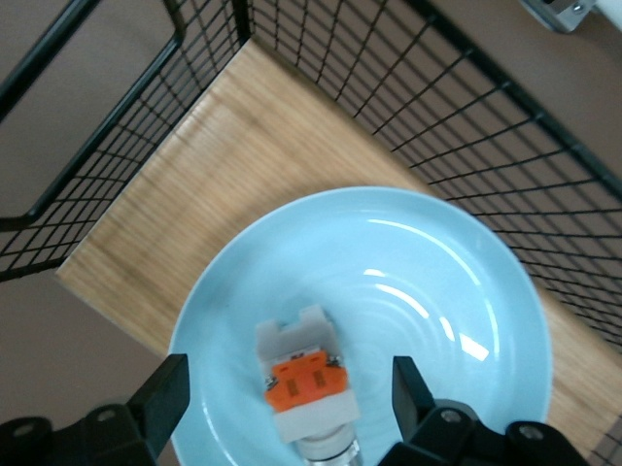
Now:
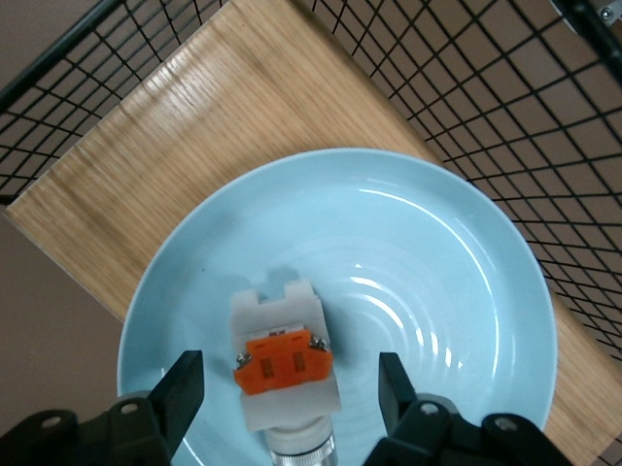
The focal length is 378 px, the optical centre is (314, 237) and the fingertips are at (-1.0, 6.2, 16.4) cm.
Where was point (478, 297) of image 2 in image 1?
[475, 303]
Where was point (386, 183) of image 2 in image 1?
[382, 212]
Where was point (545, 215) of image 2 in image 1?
[540, 226]
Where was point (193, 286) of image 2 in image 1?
[221, 322]
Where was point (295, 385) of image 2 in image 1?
[317, 400]
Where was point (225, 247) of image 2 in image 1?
[245, 284]
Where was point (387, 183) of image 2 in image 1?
[383, 212]
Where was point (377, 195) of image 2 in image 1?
[374, 223]
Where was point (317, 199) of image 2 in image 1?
[320, 233]
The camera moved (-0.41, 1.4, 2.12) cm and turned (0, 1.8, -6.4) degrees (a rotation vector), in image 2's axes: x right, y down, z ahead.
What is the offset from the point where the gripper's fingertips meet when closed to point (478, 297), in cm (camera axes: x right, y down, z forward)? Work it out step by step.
In image 1: (475, 303)
Lens distortion: small
Without the rotation = (475, 303) rotated by (0, -1.8, 6.4) degrees = (453, 319)
Disparity in x = 453 - 478 = -25 px
Pixels from centre = 453 - 314 = 139 px
Depth = (focal length * move right - pixels from centre * move ahead) / disparity = (378 * (-0.41) - 139 * 2.12) / (-25) = (-154.98 - 294.68) / (-25) = -449.66 / (-25) = 18.0 cm
Right of the camera = (x - centre x) * depth / focal length = (478 - 314) * 18.0 / 378 = 7.8 cm
Down from the camera = (y - centre y) * depth / focal length = (297 - 237) * 18.0 / 378 = 2.9 cm
From the fingertips = (right, down, depth) - fingertips = (7.8, 2.9, 18.0) - (-1.0, 6.2, 16.4) = (8.8, -3.3, 1.6) cm
Between the fingers? no
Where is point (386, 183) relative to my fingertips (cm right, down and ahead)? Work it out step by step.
In image 1: (382, 212)
Lens distortion: small
Without the rotation = (382, 212) rotated by (0, -1.8, 6.4) degrees = (372, 219)
Disparity in y = 219 - 183 = 36 px
Pixels from centre = 219 - 237 = -18 px
Depth = (focal length * move down - pixels from centre * move ahead) / disparity = (378 * 1.4 - (-18) * 2.12) / 36 = (529.2 - (-38.16)) / 36 = 567.36 / 36 = 15.8 cm
Right of the camera = (x - centre x) * depth / focal length = (386 - 314) * 15.8 / 378 = 3.0 cm
Down from the camera = (y - centre y) * depth / focal length = (183 - 237) * 15.8 / 378 = -2.3 cm
From the fingertips = (right, down, depth) - fingertips = (3.0, -2.3, 15.8) - (-1.0, 6.2, 16.4) = (4.0, -8.5, -0.6) cm
Between the fingers? no
